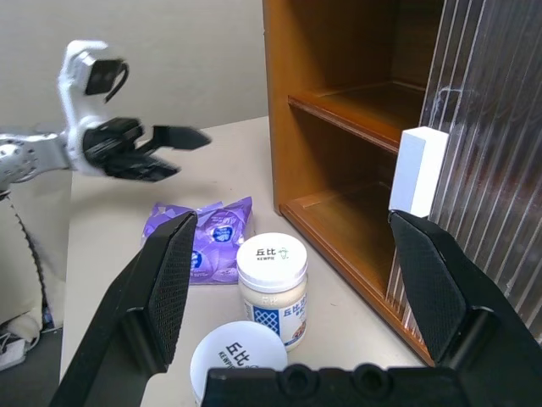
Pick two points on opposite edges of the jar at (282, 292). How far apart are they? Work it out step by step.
Actual size: about 4.6 cm
Endpoints: (240, 292), (306, 292)
Size in pixels = 306 - 240 = 66 px
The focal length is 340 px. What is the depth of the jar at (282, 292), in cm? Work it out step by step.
Depth = focal length * actual size / size in pixels = 340 * 4.6 / 66 = 23.7 cm
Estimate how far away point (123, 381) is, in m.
0.065
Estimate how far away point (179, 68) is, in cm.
87.3
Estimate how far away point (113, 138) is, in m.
0.341
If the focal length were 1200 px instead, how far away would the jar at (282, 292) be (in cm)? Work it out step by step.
Depth = focal length * actual size / size in pixels = 1200 * 4.6 / 66 = 83.6 cm
